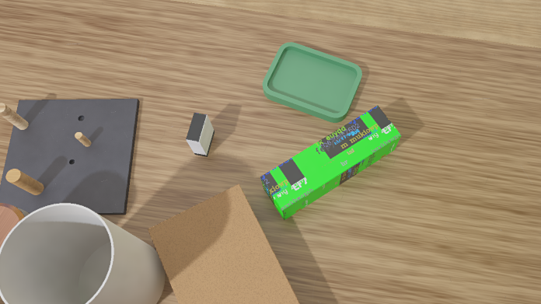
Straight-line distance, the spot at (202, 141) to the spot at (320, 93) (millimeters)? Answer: 175 millimetres
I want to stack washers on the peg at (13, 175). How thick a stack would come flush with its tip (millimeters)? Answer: 53 millimetres
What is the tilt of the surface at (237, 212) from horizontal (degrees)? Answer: 0 deg
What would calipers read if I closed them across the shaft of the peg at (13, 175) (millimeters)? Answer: 17 millimetres
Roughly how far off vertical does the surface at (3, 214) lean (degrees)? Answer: 90 deg
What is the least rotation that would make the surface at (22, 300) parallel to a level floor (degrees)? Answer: 90 deg
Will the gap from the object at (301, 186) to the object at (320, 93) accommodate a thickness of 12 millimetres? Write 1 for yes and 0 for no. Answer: 1
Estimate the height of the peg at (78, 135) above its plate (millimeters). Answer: 28 millimetres
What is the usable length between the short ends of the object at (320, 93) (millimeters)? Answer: 110 millimetres
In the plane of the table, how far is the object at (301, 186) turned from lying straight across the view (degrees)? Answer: 32 deg
